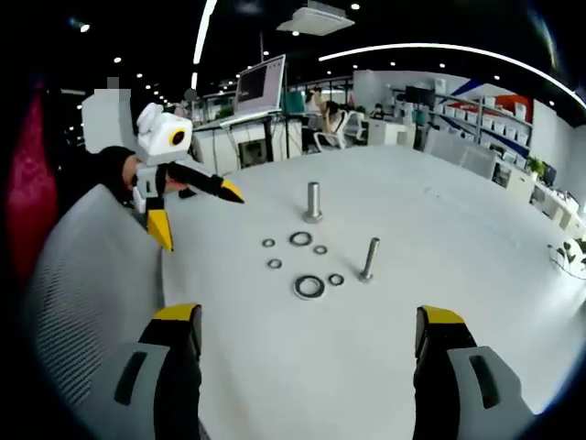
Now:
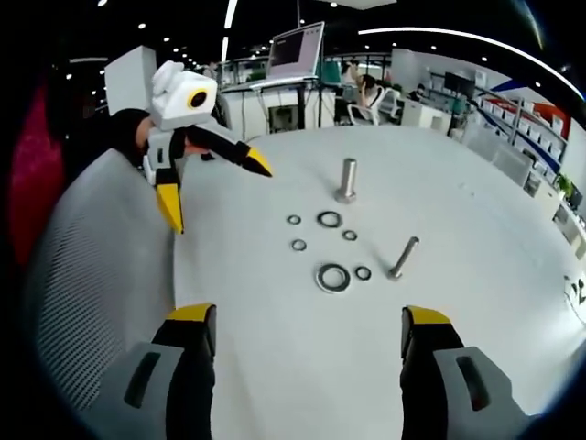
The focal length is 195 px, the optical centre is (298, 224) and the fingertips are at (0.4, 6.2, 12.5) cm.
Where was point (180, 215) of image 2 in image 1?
[170, 235]
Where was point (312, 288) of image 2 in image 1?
[290, 297]
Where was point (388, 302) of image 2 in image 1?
[362, 301]
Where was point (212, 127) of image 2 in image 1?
[189, 163]
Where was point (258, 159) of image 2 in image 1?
[231, 188]
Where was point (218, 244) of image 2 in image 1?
[202, 269]
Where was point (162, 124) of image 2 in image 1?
[148, 160]
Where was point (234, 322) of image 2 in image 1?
[223, 332]
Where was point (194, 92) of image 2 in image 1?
[174, 131]
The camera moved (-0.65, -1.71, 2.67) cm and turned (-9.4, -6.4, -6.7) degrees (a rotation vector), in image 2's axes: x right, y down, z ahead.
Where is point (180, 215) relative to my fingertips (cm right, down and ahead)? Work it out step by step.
In image 1: (170, 235)
Lens distortion: too large to triangulate
Depth ≈ 15.3 cm
Right of the camera ≈ -10.7 cm
Down from the camera ≈ -0.7 cm
Offset = (right, down, depth) - fingertips = (-10.7, -0.7, 15.3) - (0.4, 6.2, 12.5) = (-11.1, -6.9, 2.8) cm
Between the fingers? no
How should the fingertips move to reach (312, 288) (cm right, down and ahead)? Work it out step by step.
In image 1: (290, 297)
Lens distortion: too large to triangulate
Depth ≈ 18.6 cm
Right of the camera ≈ 1.4 cm
Down from the camera ≈ 6.4 cm
Offset = (right, down, depth) - fingertips = (1.4, 6.4, 18.6) - (0.4, 6.2, 12.5) = (1.0, 0.2, 6.1) cm
Between the fingers? no
